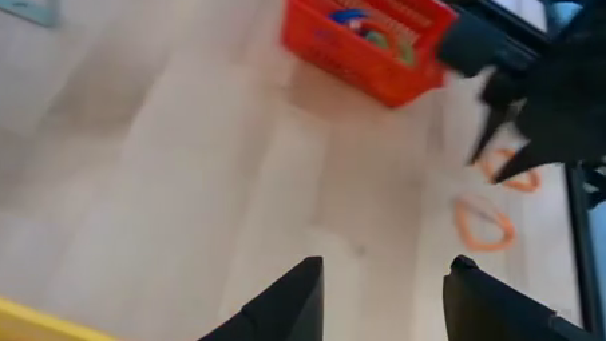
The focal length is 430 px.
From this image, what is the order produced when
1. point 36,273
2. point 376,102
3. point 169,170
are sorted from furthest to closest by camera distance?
point 376,102 → point 169,170 → point 36,273

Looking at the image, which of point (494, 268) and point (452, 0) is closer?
point (494, 268)

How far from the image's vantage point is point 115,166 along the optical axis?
289 mm

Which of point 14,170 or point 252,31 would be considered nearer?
point 14,170

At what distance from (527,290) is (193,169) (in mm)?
303

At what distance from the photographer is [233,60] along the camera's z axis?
36.5cm

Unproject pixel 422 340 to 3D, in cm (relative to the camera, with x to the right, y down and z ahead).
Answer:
(8.8, 12.6, 30.6)

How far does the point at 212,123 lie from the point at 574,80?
0.823ft

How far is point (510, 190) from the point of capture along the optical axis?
1.368ft

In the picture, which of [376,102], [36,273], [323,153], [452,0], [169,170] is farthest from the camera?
[452,0]

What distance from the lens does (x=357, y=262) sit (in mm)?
318

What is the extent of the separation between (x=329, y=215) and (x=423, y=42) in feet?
0.713

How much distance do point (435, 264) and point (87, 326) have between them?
0.815 feet

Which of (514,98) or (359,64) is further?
(359,64)

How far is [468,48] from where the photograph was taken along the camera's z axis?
31.1 centimetres

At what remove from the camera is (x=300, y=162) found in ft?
1.122

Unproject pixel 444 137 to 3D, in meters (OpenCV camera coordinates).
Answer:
(0.139, -0.033, 0.417)

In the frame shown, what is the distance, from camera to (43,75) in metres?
0.301

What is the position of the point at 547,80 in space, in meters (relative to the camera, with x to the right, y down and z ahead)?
(0.164, -0.060, 0.281)

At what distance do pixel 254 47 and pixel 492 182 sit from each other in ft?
0.802

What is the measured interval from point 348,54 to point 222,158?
143 mm

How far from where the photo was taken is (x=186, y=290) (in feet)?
0.877

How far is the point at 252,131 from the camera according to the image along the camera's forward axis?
33.9cm
